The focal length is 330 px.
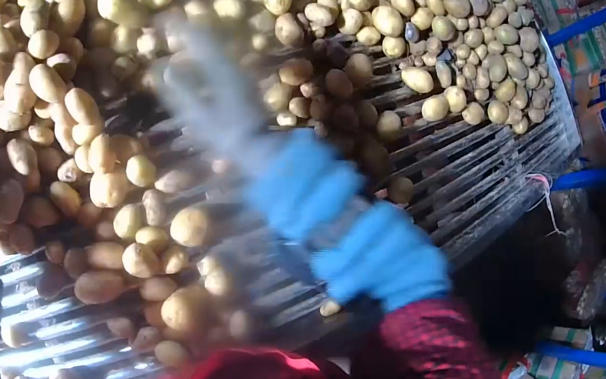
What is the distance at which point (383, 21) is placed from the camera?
0.479 meters

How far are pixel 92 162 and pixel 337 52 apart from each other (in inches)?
15.01

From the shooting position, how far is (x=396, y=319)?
0.256 m

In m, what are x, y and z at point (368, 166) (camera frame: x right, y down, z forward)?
(0.098, -0.034, 0.486)

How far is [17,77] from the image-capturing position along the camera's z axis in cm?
25.6

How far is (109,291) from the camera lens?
0.342m

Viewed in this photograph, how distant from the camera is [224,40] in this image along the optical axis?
0.408 meters

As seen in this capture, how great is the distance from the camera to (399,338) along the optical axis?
0.234 m

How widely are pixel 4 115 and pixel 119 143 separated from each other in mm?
164

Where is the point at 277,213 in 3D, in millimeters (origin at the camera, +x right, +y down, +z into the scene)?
(-24, 23, 314)

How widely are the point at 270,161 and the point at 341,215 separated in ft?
0.268

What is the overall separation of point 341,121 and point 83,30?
1.248ft

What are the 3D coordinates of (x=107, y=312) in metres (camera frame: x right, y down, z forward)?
(-0.260, 0.174, 0.373)

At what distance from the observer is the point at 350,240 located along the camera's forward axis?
0.308m

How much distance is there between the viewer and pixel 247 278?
16.24 inches

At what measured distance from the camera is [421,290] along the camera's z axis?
0.278 metres
